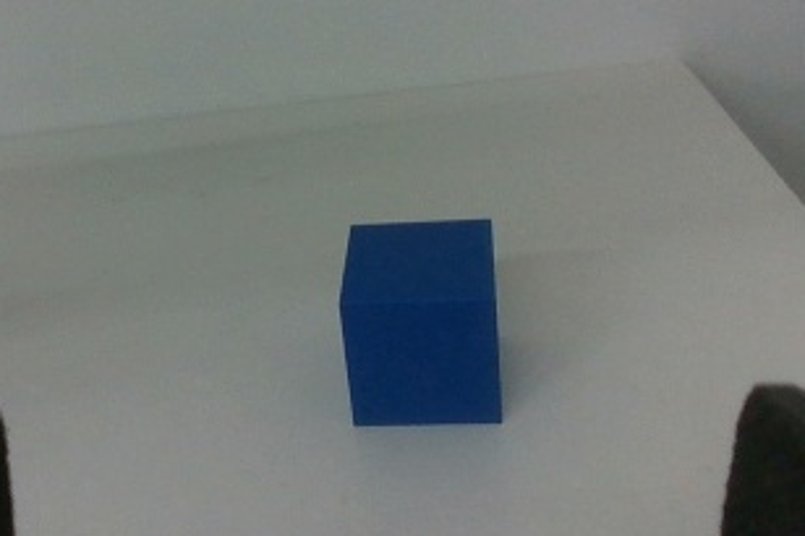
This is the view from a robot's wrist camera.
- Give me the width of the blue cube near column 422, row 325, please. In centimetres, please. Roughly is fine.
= 5
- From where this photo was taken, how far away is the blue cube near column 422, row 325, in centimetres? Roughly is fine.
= 37
